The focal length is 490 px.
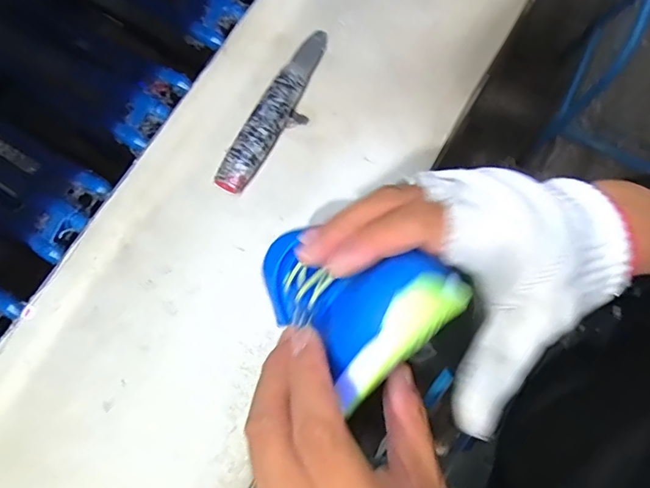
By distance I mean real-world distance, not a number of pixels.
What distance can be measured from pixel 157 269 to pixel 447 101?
28.9 cm

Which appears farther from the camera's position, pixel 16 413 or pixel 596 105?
pixel 596 105

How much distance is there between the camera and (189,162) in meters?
0.418

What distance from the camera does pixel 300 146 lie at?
426mm

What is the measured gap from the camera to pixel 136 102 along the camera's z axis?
0.509 metres

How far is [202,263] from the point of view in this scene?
40.4 cm

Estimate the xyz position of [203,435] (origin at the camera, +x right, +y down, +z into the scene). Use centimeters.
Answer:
(-9.3, 14.7, 37.5)

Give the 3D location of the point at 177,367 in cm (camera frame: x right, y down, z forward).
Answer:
(-11.7, 9.8, 38.7)

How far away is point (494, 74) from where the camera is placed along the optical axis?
1.224 meters

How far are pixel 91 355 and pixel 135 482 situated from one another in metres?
0.102

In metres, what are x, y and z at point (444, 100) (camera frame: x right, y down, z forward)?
(0.105, -0.127, 0.431)

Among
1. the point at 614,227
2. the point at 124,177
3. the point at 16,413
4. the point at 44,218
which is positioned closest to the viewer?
the point at 614,227

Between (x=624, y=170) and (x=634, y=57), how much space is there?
25.7cm

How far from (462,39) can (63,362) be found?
438 mm

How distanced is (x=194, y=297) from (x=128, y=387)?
8.4 centimetres

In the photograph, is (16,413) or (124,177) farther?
(124,177)

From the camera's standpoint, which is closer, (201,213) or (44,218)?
(201,213)

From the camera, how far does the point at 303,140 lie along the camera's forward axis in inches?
16.84

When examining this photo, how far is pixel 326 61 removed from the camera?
0.443 m

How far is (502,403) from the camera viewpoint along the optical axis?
232 millimetres

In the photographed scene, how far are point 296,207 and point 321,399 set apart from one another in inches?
9.56

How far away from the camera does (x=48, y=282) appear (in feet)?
1.335

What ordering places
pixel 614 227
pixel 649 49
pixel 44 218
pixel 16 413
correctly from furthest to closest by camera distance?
pixel 649 49 > pixel 44 218 > pixel 16 413 > pixel 614 227
